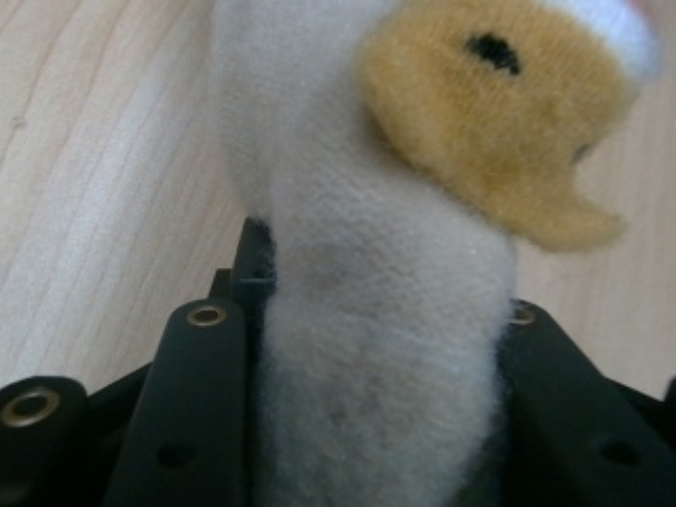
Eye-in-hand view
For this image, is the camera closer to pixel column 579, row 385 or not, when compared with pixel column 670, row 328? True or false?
true
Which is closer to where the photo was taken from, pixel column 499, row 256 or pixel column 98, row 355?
pixel column 499, row 256
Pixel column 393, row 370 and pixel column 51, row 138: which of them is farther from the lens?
pixel column 51, row 138
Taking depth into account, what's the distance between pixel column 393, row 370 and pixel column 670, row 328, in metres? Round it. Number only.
0.14
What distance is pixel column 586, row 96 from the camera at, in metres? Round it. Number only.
0.06
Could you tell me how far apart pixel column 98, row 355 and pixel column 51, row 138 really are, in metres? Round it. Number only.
0.06
